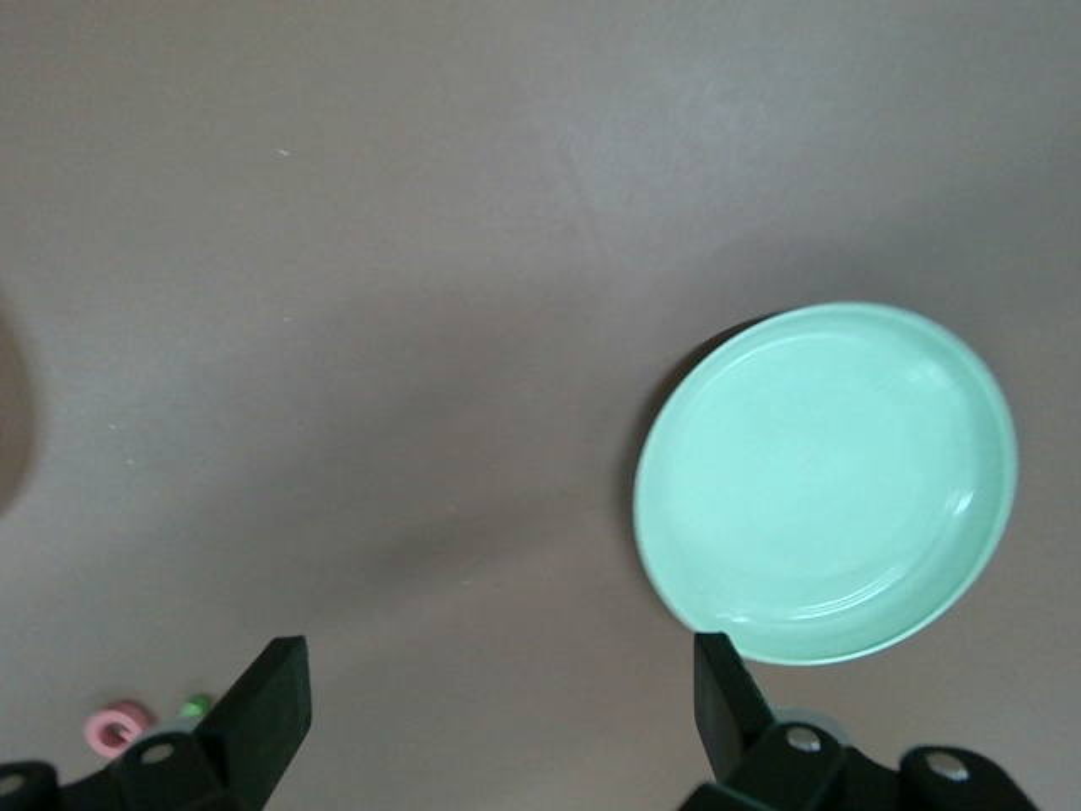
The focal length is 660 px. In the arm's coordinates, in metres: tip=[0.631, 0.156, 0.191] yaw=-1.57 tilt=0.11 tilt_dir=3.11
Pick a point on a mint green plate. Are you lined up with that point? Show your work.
Mint green plate: pixel (823, 485)
Where the gripper would land: (521, 439)
Offset right in the picture: about 0.166 m
Offset up in the picture: about -0.029 m
Picture right, in the arm's axes = (cos(yaw), sin(yaw)) = (cos(-1.57), sin(-1.57)) = (0.001, -1.000)
Picture up, in the arm's axes = (-sin(yaw), cos(yaw)) = (1.000, 0.001)
Move = offset right * picture right + offset up * picture up = 0.166 * (0.001, -1.000) + (-0.029) * (1.000, 0.001) = (-0.029, -0.166) m
Goal = tip + move = (0.631, 0.156) + (-0.029, -0.166) = (0.602, -0.010) m
Distance to move = sqrt((-0.029)^2 + (-0.166)^2) = 0.169 m
Lined up (within 0.02 m)? 0.169 >= 0.02, so no
